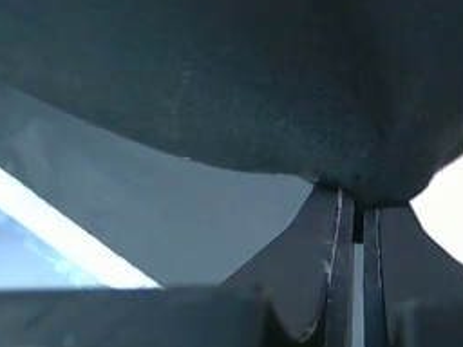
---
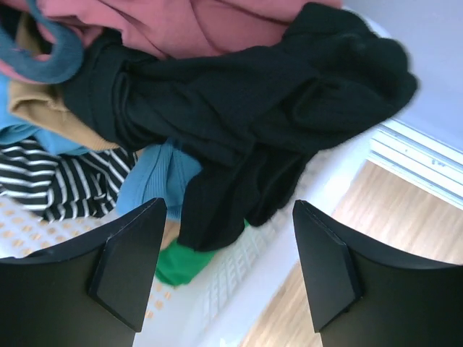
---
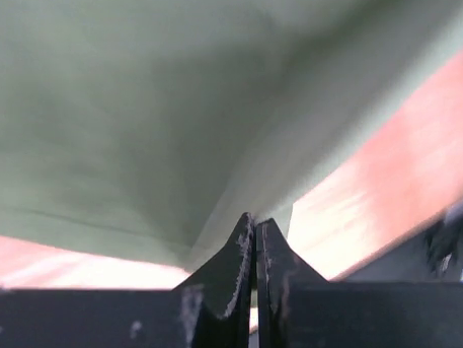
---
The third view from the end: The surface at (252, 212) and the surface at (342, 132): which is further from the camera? Seen from the camera, of the surface at (252, 212) and the surface at (342, 132) the further one is the surface at (252, 212).
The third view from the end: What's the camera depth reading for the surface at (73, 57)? The camera is separated from the surface at (73, 57) by 6.9 in.
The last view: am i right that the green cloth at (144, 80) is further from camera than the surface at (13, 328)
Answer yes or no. Yes.
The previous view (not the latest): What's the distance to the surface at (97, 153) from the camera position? The surface at (97, 153) appears at a camera distance of 9.8 in.
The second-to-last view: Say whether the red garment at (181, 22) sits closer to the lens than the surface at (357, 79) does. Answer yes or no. No.
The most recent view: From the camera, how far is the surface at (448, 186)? The camera sees the surface at (448, 186) at a depth of 18.8 in.
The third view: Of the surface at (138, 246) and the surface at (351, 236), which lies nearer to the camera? Of the surface at (138, 246) and the surface at (351, 236), the camera is closer to the surface at (138, 246).
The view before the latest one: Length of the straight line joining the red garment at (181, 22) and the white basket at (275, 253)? A straight line from the red garment at (181, 22) to the white basket at (275, 253) would be 5.6 in long.
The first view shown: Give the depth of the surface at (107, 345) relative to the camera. The distance between the lens and the surface at (107, 345) is 1.4 in.
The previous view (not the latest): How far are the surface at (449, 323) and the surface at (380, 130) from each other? Straight-line distance, the surface at (449, 323) to the surface at (380, 130): 9.6 in.
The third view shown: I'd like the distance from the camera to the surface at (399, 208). In camera coordinates, the surface at (399, 208) has a depth of 17.6 in.
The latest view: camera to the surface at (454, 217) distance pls The range from the camera to the surface at (454, 217) is 18.8 in.
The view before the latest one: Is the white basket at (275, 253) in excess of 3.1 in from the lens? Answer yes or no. Yes.
